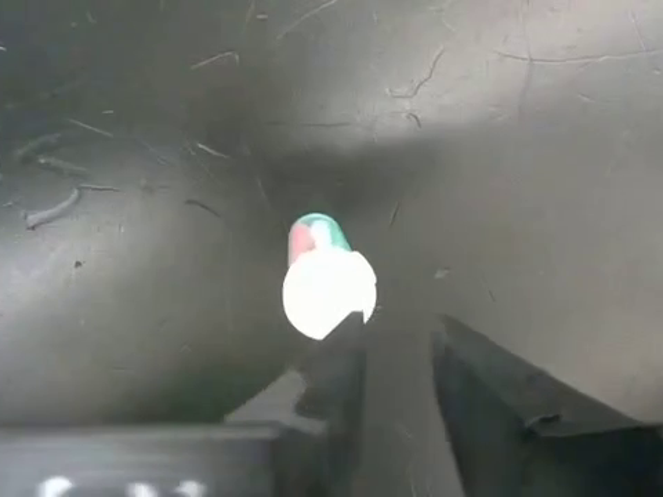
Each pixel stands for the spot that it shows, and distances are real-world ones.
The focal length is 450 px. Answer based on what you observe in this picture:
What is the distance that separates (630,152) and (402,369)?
5.64 inches

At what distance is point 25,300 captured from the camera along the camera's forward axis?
0.187 m

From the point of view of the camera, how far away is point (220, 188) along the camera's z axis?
0.179 m

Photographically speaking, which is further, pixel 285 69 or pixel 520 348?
pixel 520 348

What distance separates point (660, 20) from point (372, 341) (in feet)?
0.596

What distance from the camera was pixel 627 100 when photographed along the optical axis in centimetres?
18.2

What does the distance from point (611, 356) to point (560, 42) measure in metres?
0.159

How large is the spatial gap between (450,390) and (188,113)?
0.449 ft

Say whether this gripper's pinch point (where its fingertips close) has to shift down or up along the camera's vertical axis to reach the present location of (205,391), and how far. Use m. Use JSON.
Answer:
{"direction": "down", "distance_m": 0.046}

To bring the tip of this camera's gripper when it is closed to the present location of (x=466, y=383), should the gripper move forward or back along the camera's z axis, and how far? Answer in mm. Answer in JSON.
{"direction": "back", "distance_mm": 30}

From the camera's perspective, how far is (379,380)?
215 millimetres

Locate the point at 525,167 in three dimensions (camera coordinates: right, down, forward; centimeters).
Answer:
(8.4, -3.5, 18.7)

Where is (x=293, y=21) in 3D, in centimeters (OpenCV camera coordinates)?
(-1.4, -8.2, 16.3)

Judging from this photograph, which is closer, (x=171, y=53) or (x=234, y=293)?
(x=171, y=53)

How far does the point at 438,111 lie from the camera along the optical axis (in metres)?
0.177

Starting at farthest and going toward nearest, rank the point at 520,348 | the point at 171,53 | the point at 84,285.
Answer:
1. the point at 520,348
2. the point at 84,285
3. the point at 171,53

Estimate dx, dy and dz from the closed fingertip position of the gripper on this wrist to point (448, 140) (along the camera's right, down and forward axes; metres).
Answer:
(0.031, -0.064, 0.072)

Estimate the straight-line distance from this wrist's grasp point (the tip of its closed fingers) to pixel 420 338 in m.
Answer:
0.107

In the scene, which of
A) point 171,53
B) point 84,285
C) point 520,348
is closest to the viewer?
point 171,53

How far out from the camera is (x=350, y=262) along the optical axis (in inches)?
5.05

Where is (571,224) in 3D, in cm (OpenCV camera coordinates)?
(11.0, -1.1, 19.8)

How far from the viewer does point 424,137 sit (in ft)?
0.590

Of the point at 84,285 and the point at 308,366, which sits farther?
the point at 84,285

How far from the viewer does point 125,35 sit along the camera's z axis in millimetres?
160

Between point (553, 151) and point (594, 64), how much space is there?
0.037 meters

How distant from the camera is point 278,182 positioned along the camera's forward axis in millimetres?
181

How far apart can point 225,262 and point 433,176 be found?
3.69 inches
